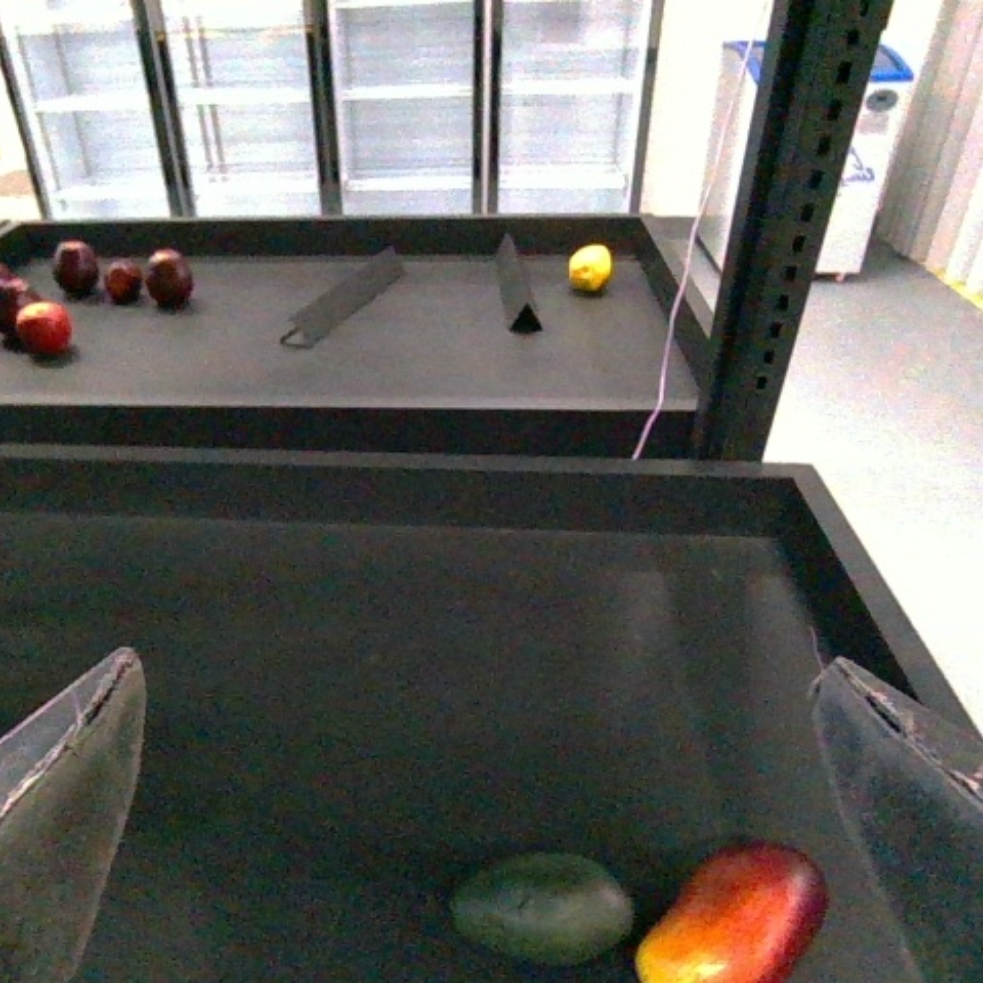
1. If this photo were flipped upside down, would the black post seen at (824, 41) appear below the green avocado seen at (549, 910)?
Yes
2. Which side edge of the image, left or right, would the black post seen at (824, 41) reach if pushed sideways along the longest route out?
Left
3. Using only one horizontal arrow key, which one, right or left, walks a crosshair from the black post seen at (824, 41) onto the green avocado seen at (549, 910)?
Left
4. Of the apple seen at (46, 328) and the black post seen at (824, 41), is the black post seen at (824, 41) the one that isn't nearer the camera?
No
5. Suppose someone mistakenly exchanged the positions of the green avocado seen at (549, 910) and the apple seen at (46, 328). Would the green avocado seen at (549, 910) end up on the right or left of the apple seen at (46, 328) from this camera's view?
Left
